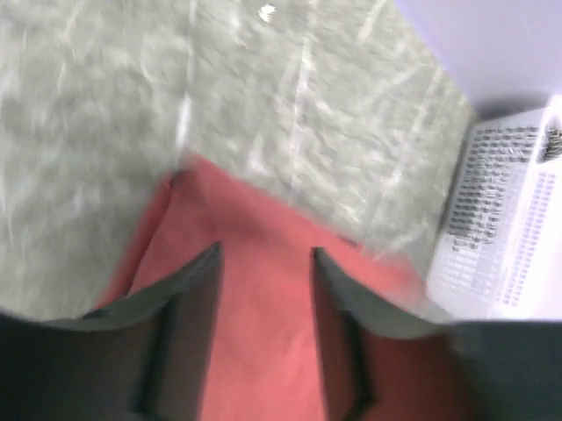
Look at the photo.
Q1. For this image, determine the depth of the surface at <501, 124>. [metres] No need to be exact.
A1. About 0.47m

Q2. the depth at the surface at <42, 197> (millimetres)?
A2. About 170mm

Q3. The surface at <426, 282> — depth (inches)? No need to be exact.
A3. About 21in

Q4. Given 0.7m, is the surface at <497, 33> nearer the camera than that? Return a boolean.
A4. True

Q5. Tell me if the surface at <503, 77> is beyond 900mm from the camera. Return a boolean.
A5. False

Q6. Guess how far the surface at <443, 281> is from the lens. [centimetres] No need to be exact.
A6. About 50cm

